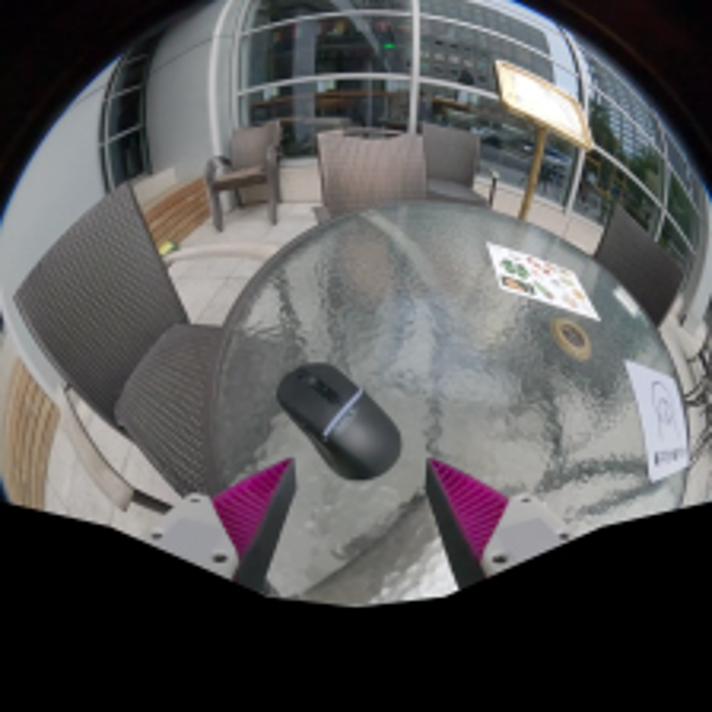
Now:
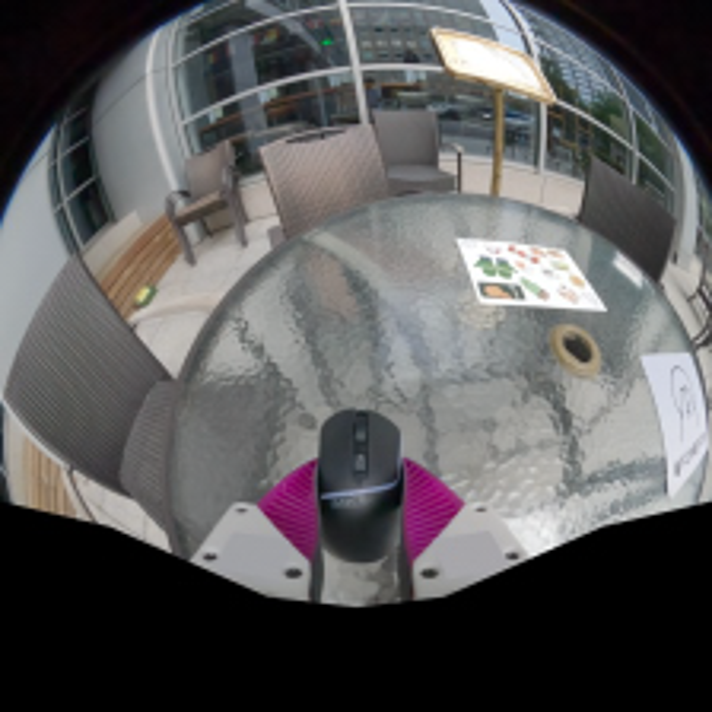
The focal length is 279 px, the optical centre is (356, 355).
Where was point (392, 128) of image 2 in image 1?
[438, 143]
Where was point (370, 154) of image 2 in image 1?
[416, 162]
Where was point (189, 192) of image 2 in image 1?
[230, 161]
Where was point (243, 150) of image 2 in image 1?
[289, 133]
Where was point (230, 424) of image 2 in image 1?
[291, 332]
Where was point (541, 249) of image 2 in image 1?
[553, 266]
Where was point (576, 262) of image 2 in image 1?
[581, 282]
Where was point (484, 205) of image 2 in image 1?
[512, 224]
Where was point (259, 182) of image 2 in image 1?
[298, 167]
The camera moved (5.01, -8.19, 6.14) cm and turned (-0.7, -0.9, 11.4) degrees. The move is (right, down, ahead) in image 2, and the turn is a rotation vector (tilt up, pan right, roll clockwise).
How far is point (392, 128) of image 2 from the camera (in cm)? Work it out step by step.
Same point in image 1: (438, 143)
Lens distortion: too large to triangulate
Depth ≈ 160.2 cm
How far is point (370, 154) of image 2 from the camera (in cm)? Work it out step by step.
Same point in image 1: (416, 162)
Lens distortion: too large to triangulate
Depth ≈ 94.1 cm
